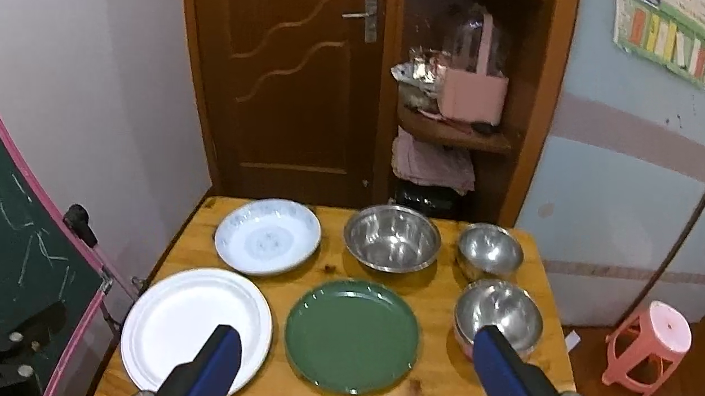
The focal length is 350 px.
width of the metal bowl at [388, 237]? Use a full sentence.
The metal bowl at [388, 237] has a width of 153 mm.
Of the steel bowl at [497, 303] and the metal bowl at [388, 237], which one is farther from the camera? Use a full sentence.
As for the metal bowl at [388, 237] and the steel bowl at [497, 303], the farther away is the metal bowl.
For a two-finger grasp, how wide is the green plate at [350, 336]? Use a full sentence.
The physical width of the green plate at [350, 336] comes out to 176 mm.
